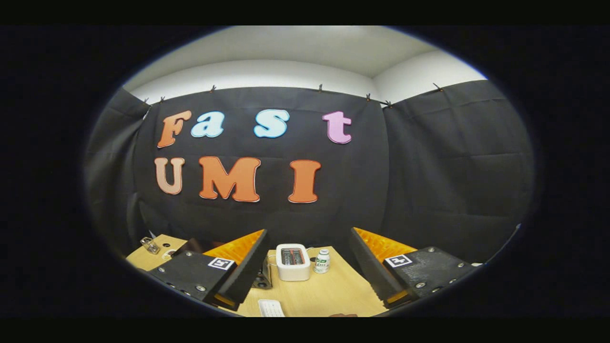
Give me the depth of the point at (293, 262). I need it in m. Number only.
0.544
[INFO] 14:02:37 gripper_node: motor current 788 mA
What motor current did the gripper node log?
788 mA
Compute the norm of the vector from the point at (293, 262) to the small bottle at (322, 261). I need it in m. Number only.
0.131
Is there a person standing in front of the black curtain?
No
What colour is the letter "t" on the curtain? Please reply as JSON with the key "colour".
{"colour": "pink"}
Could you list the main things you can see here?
Letters, black curtain, gripper fingers, table, white container, small bottle
What's the depth to the small bottle at (322, 261) in m? Number only.
0.582
